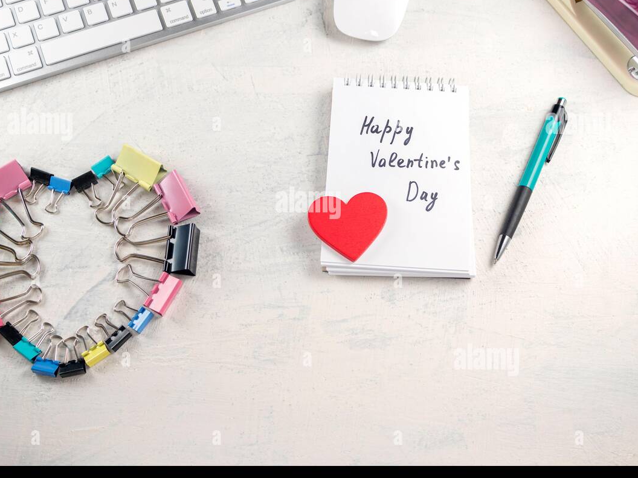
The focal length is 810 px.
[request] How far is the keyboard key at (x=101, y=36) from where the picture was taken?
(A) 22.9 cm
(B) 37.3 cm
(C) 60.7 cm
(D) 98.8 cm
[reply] C
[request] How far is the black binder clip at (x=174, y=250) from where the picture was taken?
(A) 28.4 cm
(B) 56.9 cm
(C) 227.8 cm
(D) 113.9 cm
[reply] B
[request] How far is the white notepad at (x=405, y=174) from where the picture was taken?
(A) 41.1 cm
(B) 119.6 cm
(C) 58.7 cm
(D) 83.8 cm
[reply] C
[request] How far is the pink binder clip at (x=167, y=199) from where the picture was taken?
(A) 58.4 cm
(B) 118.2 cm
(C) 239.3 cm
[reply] A
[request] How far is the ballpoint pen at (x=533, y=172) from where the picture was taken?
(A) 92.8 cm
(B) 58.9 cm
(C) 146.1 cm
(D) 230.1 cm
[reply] B
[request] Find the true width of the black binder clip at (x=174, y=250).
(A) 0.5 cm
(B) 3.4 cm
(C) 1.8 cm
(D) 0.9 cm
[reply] B
